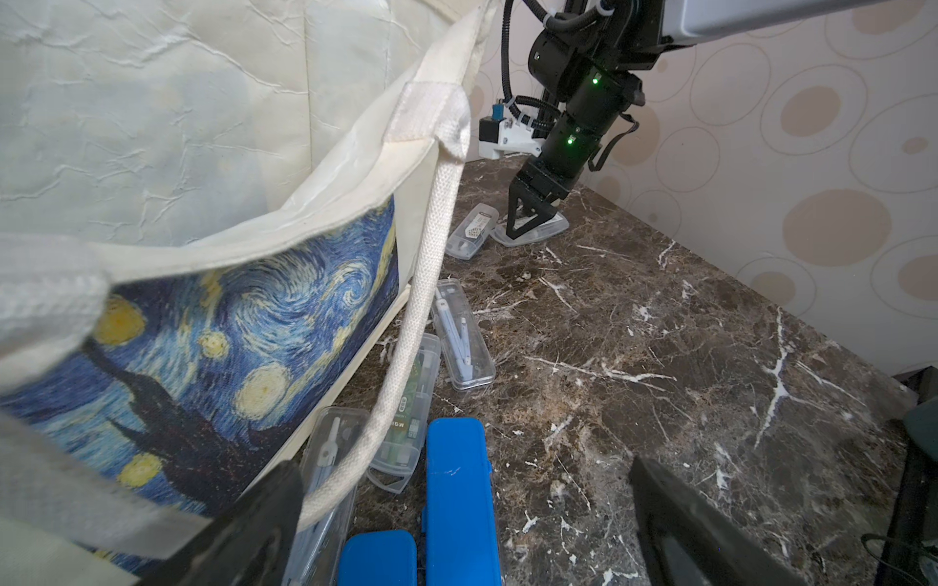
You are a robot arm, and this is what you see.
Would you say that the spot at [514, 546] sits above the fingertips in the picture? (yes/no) No.
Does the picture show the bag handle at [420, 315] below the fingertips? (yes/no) No.
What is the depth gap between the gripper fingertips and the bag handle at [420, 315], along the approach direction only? ~10.9 cm.
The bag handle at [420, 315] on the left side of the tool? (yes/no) Yes.
